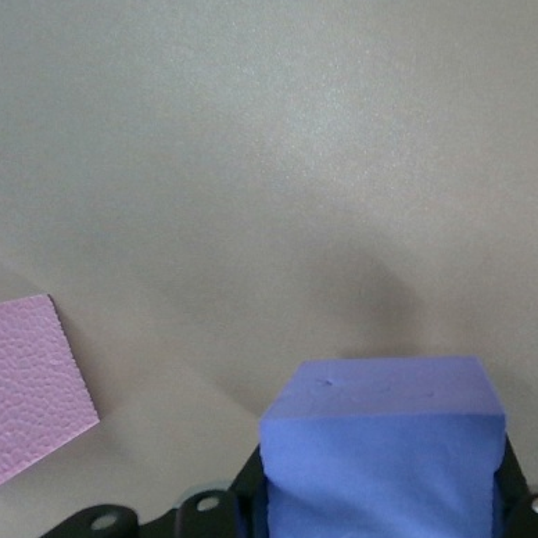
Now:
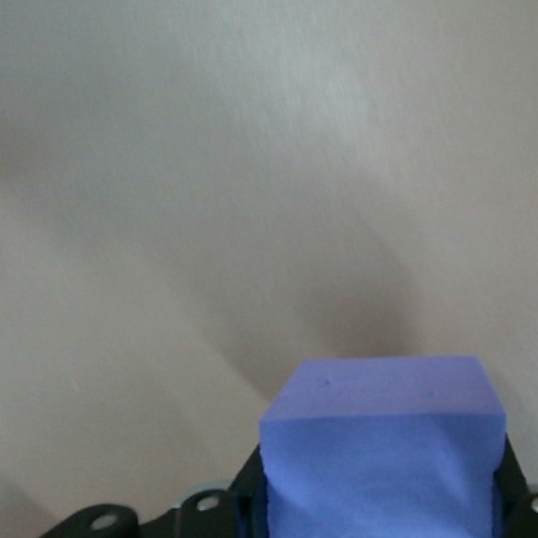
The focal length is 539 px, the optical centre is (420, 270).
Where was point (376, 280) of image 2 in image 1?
[519, 432]
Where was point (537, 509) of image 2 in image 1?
on the gripper
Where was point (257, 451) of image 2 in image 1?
on the gripper
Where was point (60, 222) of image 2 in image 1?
[199, 423]
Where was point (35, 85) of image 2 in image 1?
[157, 297]
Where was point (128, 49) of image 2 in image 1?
[240, 248]
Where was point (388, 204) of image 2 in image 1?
[521, 356]
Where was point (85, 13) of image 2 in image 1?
[194, 221]
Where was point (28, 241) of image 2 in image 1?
[171, 446]
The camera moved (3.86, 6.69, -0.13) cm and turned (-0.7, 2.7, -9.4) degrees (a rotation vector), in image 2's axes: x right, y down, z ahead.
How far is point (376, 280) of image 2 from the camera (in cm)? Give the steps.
Same point in image 1: (519, 432)
Lens distortion: small
Without the rotation = (519, 432) rotated by (0.7, -2.7, 9.4) degrees = (466, 436)
Parallax in y = 436 - 280 = 156 px
Pixels from centre = 436 - 270 = 166 px
Depth = (focal length * move down - pixels from centre * move ahead) / parallax = (539 * 6.69 - 166 * (-0.13)) / 156 = (3605.91 - (-21.58)) / 156 = 3627.49 / 156 = 23.3 cm
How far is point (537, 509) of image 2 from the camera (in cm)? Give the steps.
Same point in image 1: it moves with the camera, so can't triangulate
Estimated depth: about 11.3 cm
